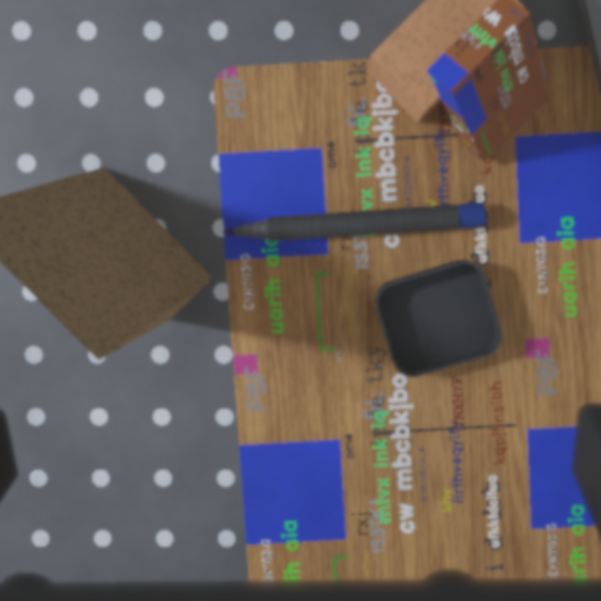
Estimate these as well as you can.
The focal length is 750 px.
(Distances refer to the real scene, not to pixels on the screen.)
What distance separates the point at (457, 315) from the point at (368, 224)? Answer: about 76 millimetres
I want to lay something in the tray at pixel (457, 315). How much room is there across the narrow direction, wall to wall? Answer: about 53 millimetres
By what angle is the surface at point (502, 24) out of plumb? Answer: about 64°
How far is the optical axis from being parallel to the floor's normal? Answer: about 9°
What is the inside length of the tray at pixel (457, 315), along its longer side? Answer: about 61 millimetres
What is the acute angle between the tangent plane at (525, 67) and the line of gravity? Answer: about 27°
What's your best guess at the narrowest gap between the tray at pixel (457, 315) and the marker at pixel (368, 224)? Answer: about 18 millimetres
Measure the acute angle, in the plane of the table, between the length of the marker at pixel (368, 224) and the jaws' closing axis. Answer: about 4°
